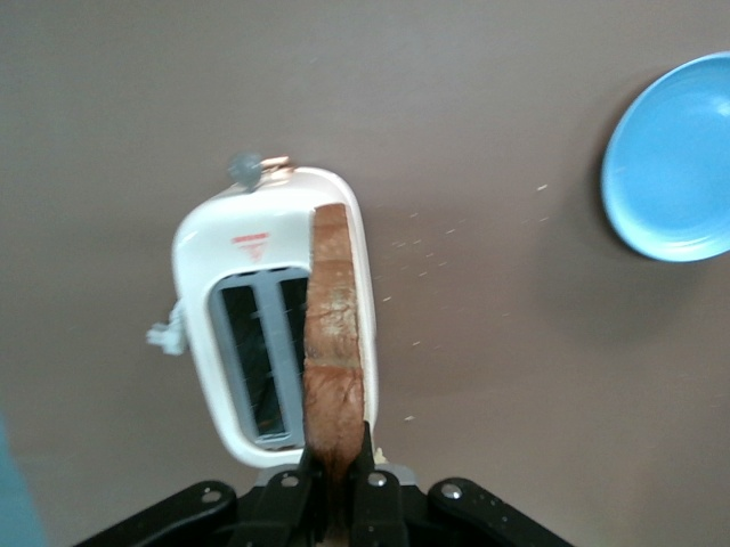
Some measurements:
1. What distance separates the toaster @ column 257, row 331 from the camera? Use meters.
0.327 meters.
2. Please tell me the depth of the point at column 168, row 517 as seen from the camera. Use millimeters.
100 millimeters.
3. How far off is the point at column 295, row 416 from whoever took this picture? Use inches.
13.3 inches.
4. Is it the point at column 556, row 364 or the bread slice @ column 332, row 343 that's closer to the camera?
The bread slice @ column 332, row 343.
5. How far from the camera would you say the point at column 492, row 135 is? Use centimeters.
43.6 centimeters.
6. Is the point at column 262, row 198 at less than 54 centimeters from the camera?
Yes.
